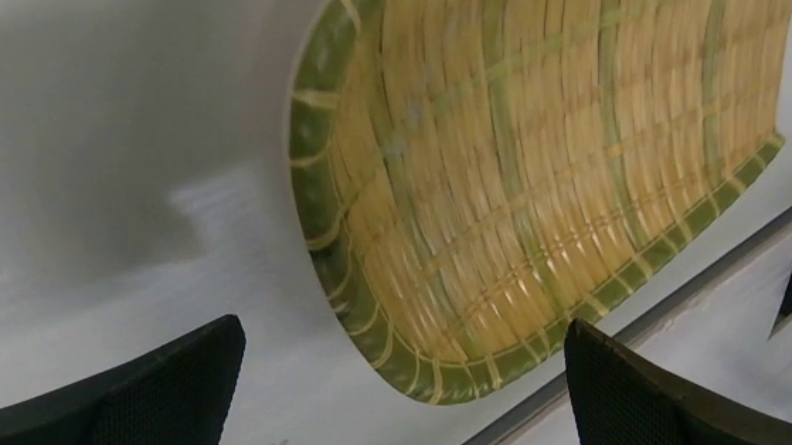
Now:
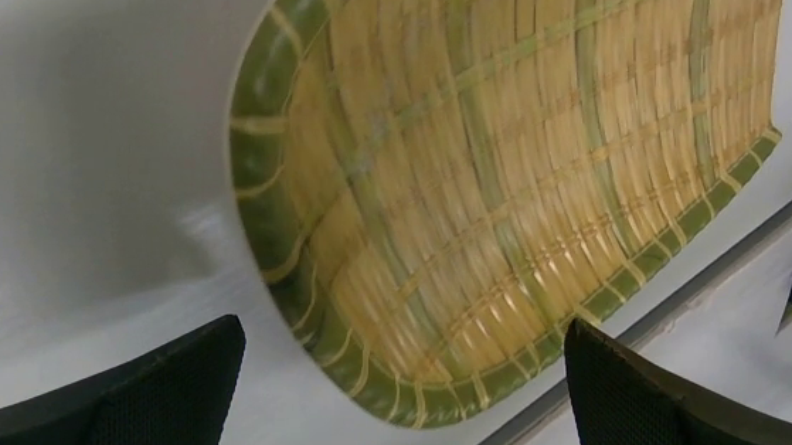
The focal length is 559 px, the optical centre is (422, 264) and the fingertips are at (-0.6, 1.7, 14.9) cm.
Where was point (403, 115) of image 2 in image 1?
[437, 102]
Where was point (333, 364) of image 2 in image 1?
[362, 334]
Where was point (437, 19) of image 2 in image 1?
[475, 12]
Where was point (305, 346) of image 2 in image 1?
[337, 315]
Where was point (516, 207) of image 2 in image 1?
[533, 197]
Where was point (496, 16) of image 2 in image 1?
[528, 12]
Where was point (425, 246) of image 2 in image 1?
[448, 229]
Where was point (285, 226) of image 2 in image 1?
[328, 198]
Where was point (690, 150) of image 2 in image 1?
[699, 151]
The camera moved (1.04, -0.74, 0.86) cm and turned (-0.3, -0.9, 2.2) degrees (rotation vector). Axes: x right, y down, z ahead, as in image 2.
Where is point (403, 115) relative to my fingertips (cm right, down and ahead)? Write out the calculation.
In image 1: (437, 102)
Lens distortion: small
Without the rotation = (437, 102) rotated by (0.3, 0.9, -2.2) degrees = (440, 98)
Shift in x = 440 - 403 = 37 px
Pixels from centre = 440 - 422 = 18 px
Depth = (focal length × move right - pixels from centre × move ahead) / shift = (559 × 1.04 - 18 × 0.86) / 37 = (581.36 - 15.48) / 37 = 565.88 / 37 = 15.3 cm
Right of the camera = (x - centre x) × depth / focal length = (403 - 422) × 15.3 / 559 = -0.5 cm
Down from the camera = (y - centre y) × depth / focal length = (115 - 264) × 15.3 / 559 = -4.1 cm
Offset = (right, down, depth) - fingertips = (-0.5, -4.1, 15.3) - (-0.6, 1.7, 14.9) = (0.1, -5.8, 0.4) cm
Would closing now pinch that exact spot? no
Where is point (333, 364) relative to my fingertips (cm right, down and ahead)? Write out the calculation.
In image 1: (362, 334)
Lens distortion: small
Without the rotation = (362, 334) rotated by (0.3, 0.9, -2.2) degrees = (374, 333)
Shift in x = 374 - 333 = 41 px
Pixels from centre = 374 - 422 = -48 px
Depth = (focal length × move right - pixels from centre × move ahead) / shift = (559 × 1.04 - (-48) × 0.86) / 41 = (581.36 - (-41.28)) / 41 = 622.64 / 41 = 15.2 cm
Right of the camera = (x - centre x) × depth / focal length = (333 - 422) × 15.2 / 559 = -2.4 cm
Down from the camera = (y - centre y) × depth / focal length = (364 - 264) × 15.2 / 559 = 2.7 cm
Offset = (right, down, depth) - fingertips = (-2.4, 2.7, 15.2) - (-0.6, 1.7, 14.9) = (-1.8, 1.0, 0.3) cm
Would closing now pinch that exact spot? yes
